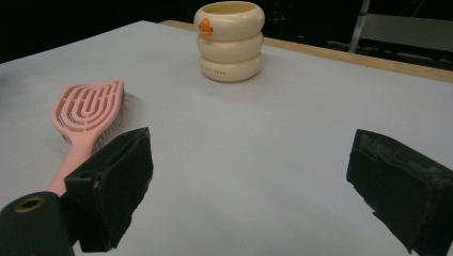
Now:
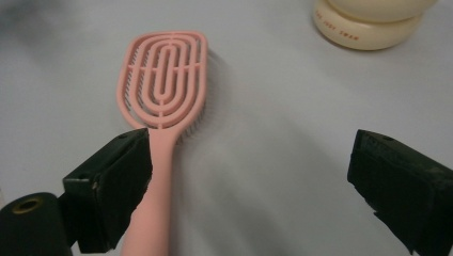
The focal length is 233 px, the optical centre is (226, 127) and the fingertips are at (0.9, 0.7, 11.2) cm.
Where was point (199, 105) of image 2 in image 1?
[113, 112]
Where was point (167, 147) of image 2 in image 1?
[88, 142]
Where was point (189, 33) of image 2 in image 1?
[111, 81]
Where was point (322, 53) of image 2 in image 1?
[208, 87]
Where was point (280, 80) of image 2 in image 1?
[180, 103]
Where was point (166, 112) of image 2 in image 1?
[89, 121]
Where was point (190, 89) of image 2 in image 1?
[108, 106]
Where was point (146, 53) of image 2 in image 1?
[78, 92]
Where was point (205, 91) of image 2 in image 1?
[119, 104]
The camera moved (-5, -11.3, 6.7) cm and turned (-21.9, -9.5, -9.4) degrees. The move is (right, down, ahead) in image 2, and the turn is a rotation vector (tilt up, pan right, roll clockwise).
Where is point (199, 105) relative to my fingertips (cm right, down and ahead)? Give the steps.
Same point in image 1: (113, 112)
Lens distortion: small
Corrected for the turn = (113, 112) rotated by (21.9, 9.5, 9.4) degrees = (159, 3)
Disparity in y = 3 − 105 = -102 px
Pixels from centre = 3 − 127 = -124 px
Depth = (focal length × move down − pixels from centre × move ahead) / disparity = (233 × (-11.3) − (-124) × 6.7) / (-102) = (-2632.9 − (-830.8)) / (-102) = -1802.1 / (-102) = 17.7 cm
Right of the camera = (x − centre x) × depth / focal length = (199 − 226) × 17.7 / 233 = -2.1 cm
Down from the camera = (y − centre y) × depth / focal length = (105 − 127) × 17.7 / 233 = -1.7 cm
From the fingertips = (right, down, depth) − fingertips = (-2.1, -1.7, 17.7) − (0.9, 0.7, 11.2) = (-3.0, -2.4, 6.5) cm
Between the fingers? no
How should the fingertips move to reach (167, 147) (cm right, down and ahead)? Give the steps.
Same point in image 1: (88, 142)
Lens distortion: small
Corrected for the turn = (88, 142) rotated by (21.9, 9.5, 9.4) degrees = (136, 33)
Disparity in y = 33 − 147 = -114 px
Pixels from centre = 33 − 127 = -94 px
Depth = (focal length × move down − pixels from centre × move ahead) / disparity = (233 × (-11.3) − (-94) × 6.7) / (-114) = (-2632.9 − (-629.8)) / (-114) = -2003.1 / (-114) = 17.6 cm
Right of the camera = (x − centre x) × depth / focal length = (167 − 226) × 17.6 / 233 = -4.5 cm
Down from the camera = (y − centre y) × depth / focal length = (147 − 127) × 17.6 / 233 = 1.5 cm
From the fingertips = (right, down, depth) − fingertips = (-4.5, 1.5, 17.6) − (0.9, 0.7, 11.2) = (-5.4, 0.8, 6.4) cm
Between the fingers? no
